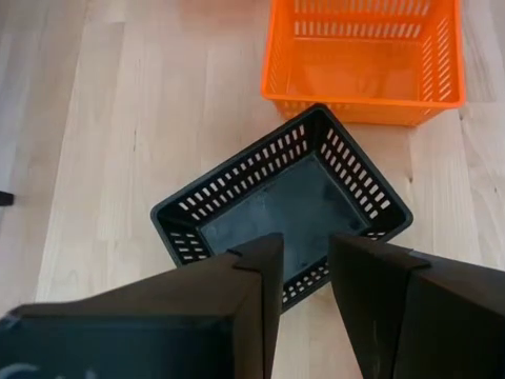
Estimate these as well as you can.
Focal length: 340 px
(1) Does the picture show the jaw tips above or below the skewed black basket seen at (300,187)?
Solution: below
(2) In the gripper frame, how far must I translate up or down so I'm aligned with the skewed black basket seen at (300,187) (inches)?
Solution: 1.7 inches down
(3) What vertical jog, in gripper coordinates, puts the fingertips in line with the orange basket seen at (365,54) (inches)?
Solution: 2.8 inches up
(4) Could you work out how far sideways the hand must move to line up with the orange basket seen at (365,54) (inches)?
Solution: 3.3 inches right
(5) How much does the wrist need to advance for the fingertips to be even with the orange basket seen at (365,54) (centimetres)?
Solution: 26.7 centimetres
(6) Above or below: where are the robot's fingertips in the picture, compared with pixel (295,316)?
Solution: above
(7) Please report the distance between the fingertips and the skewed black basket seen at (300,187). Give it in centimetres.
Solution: 19.3 centimetres
